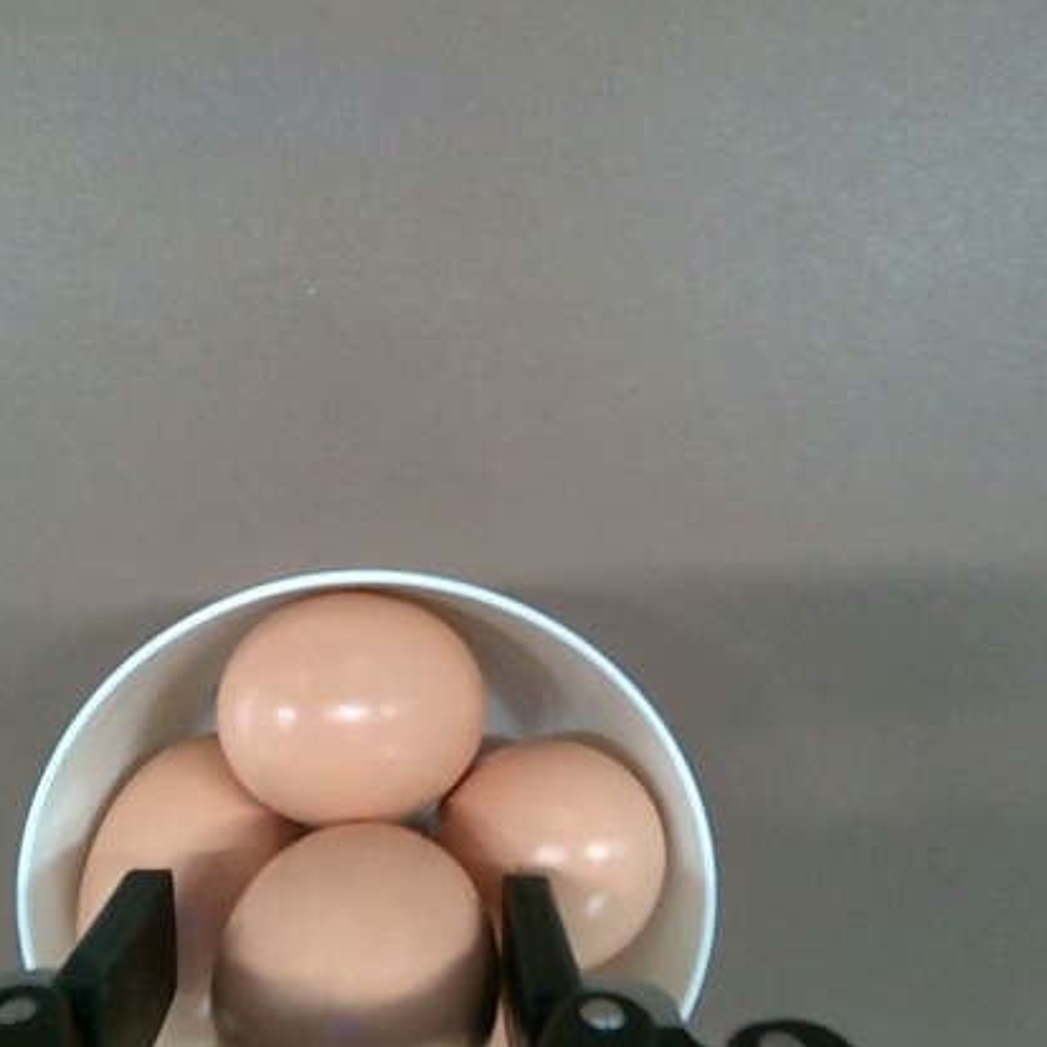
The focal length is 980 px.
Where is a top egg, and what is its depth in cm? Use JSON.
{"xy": [353, 695], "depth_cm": 16.1}
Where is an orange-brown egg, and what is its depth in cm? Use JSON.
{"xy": [556, 809], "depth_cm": 16.9}
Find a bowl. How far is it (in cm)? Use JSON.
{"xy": [548, 683], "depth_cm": 18.9}
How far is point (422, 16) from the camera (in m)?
0.189
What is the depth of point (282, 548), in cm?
20.4
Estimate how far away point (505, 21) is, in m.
0.190
